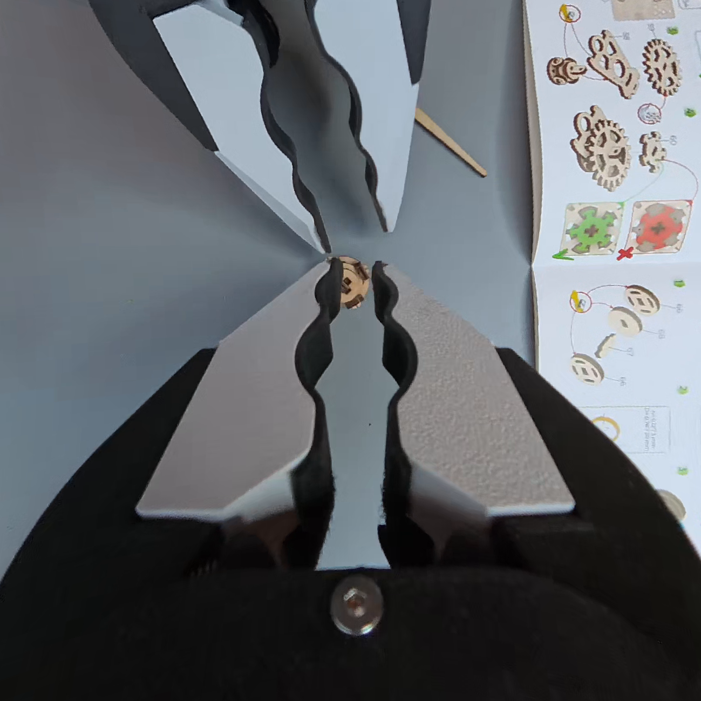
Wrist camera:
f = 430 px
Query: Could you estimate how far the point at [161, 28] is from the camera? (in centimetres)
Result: 11.5 cm.
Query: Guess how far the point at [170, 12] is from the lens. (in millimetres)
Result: 113 mm.
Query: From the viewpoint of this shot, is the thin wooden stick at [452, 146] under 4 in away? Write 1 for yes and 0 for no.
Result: 0
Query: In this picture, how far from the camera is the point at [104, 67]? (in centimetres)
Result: 20.7 cm.
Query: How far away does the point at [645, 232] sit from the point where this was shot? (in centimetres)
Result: 18.6 cm.
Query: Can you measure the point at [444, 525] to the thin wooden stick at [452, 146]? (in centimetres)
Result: 17.9 cm.
